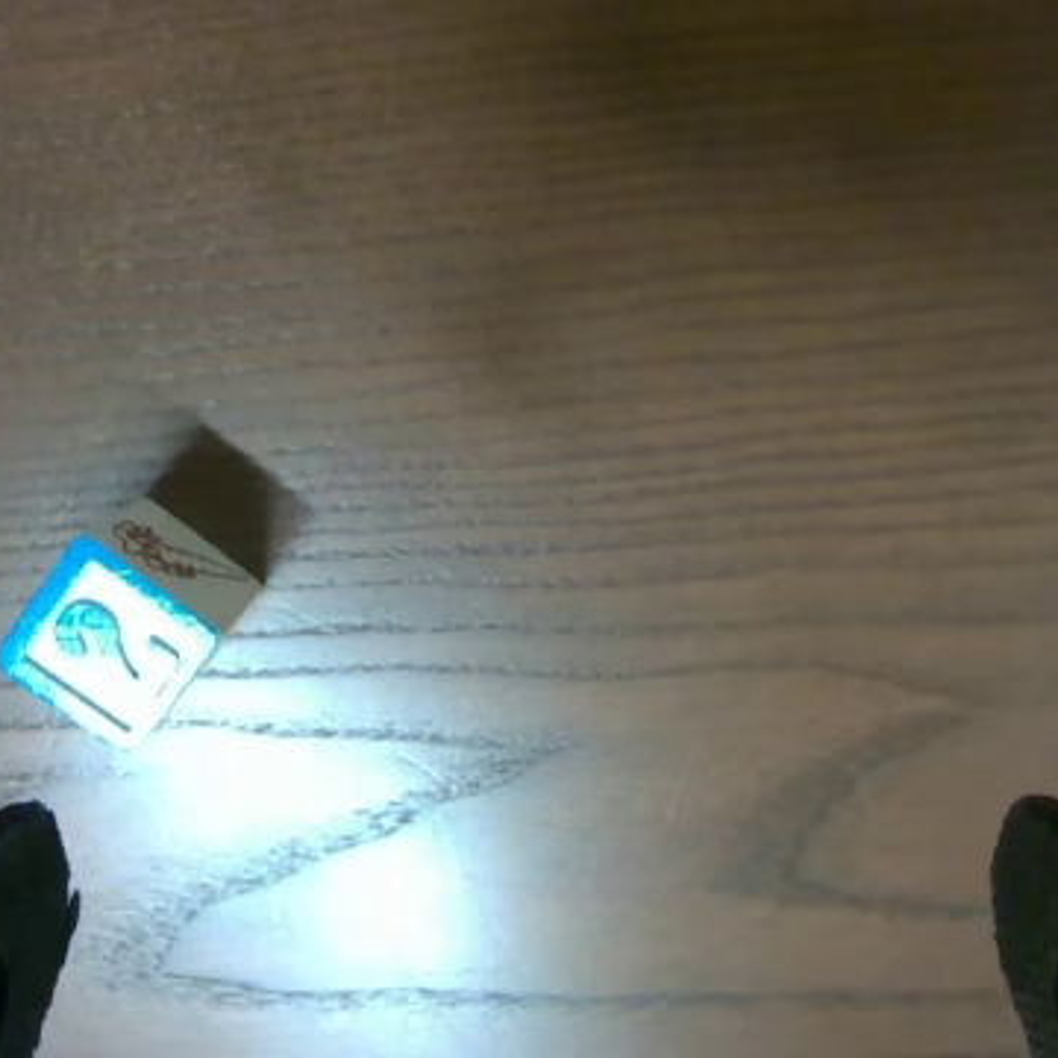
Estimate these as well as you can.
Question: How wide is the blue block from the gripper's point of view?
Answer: The blue block: about 1.1 in.

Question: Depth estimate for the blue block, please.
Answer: Estimated at 6.3 in.

